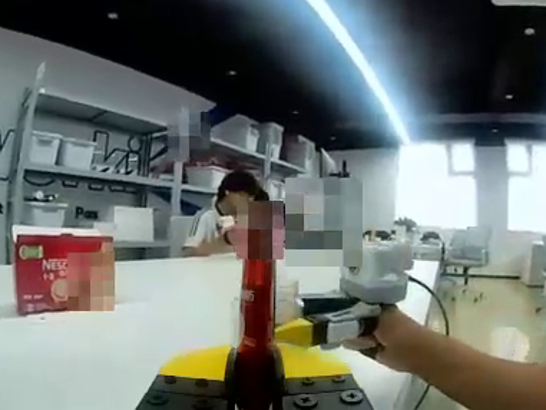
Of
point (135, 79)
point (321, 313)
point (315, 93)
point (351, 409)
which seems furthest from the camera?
point (315, 93)

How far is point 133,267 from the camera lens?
3.651ft

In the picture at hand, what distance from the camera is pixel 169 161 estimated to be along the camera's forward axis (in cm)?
316.7

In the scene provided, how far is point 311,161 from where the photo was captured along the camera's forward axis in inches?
204.83

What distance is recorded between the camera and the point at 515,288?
3.575 meters

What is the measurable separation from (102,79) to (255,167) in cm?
236.6

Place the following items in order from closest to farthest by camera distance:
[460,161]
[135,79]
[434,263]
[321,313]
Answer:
1. [321,313]
2. [434,263]
3. [135,79]
4. [460,161]

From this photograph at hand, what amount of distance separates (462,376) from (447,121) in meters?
5.295

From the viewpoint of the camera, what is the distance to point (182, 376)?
0.077 meters

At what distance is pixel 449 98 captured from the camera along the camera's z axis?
362.0cm

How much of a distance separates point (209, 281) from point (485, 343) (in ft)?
8.496

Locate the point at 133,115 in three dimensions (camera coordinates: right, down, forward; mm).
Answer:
(-1236, -803, 2412)

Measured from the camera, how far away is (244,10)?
7.377 feet

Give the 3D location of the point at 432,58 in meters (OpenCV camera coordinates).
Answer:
(1.776, -1.624, 2.725)

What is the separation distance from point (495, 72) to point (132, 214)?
13.947 ft

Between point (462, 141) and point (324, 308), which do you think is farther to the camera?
point (462, 141)

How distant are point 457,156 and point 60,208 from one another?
5932 millimetres

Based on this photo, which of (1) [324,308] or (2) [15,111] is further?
(2) [15,111]

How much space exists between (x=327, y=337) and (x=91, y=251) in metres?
0.552

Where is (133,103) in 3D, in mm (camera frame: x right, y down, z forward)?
(-1535, -1126, 2968)

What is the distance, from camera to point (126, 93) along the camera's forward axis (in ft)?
9.452

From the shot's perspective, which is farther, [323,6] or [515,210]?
[515,210]

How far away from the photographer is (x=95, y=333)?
1.486ft
